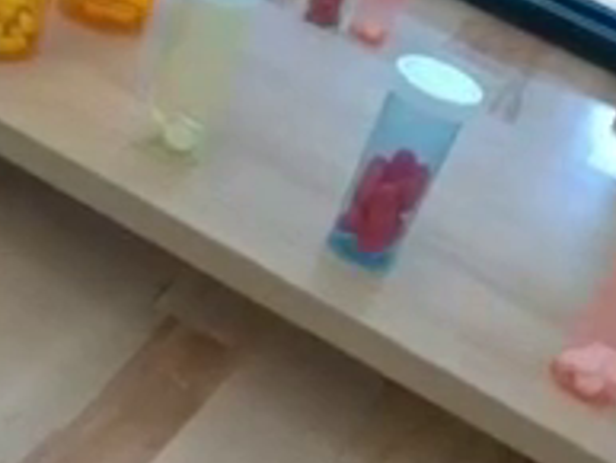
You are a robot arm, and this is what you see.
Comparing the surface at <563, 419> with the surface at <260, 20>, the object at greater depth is the surface at <260, 20>.
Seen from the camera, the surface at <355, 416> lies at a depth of 0.335 metres.
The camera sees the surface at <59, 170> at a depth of 0.319 metres.
